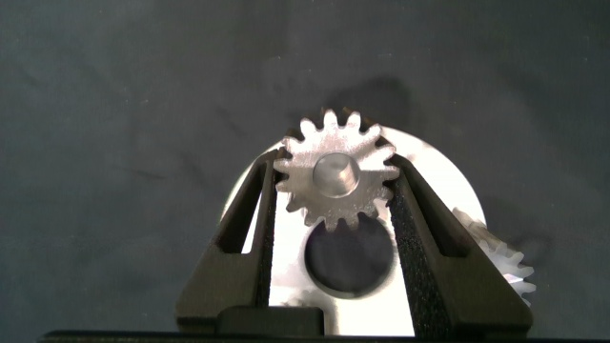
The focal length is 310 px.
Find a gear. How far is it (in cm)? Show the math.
Position in the image: (337, 143)
Endpoints: (328, 109), (342, 217)
Span in pixels = sqrt((342 - 328)^2 + (217 - 109)^2) = 109 px
Real span: about 3.8 cm
Depth = focal length * real span / span in pixels = 310 * 3.8 / 109 = 10.8 cm
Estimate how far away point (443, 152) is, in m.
0.159
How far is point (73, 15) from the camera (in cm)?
16.1
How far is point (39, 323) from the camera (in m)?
0.190
